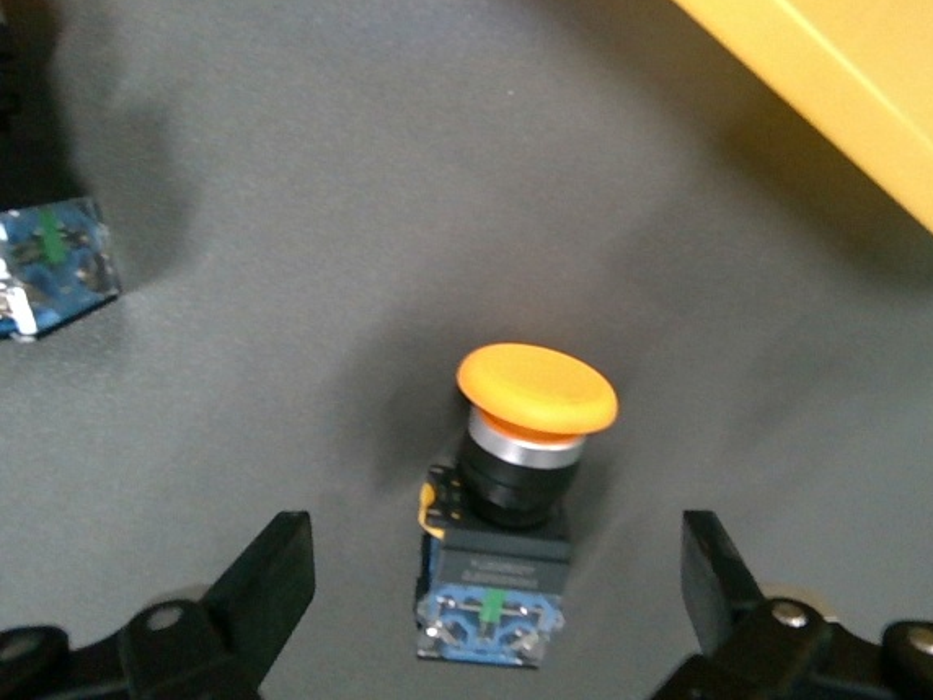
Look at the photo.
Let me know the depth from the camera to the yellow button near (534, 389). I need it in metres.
I'd estimate 0.145 metres.
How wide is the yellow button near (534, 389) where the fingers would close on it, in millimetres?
38 millimetres or so.
